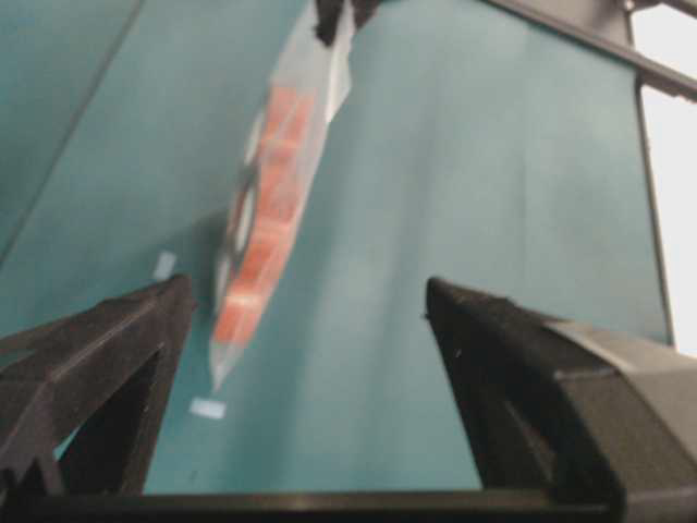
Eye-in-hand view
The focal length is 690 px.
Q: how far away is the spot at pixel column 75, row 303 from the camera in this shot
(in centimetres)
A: The camera is 38.3 centimetres from the spot at pixel column 75, row 303.
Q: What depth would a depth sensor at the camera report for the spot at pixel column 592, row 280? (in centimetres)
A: It's about 53.5 centimetres away.
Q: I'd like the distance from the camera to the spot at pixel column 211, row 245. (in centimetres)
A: It's 43.3 centimetres away.
